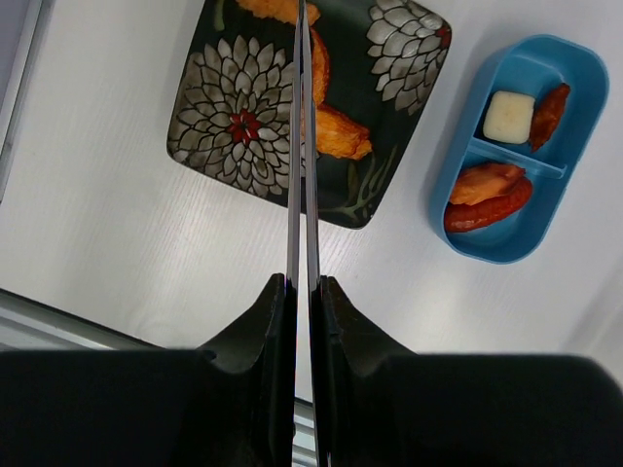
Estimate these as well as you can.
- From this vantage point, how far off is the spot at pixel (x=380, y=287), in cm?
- Its depth is about 39.2 centimeters.
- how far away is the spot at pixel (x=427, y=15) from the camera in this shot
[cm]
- Estimated at 30.1 centimeters.
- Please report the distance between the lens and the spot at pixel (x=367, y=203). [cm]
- It's about 34.4 centimeters away.
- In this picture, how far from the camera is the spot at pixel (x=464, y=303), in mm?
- Roughly 402 millimeters from the viewpoint.
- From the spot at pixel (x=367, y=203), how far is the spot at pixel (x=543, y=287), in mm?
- approx 222 millimeters
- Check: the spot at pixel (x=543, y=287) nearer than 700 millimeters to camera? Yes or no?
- Yes
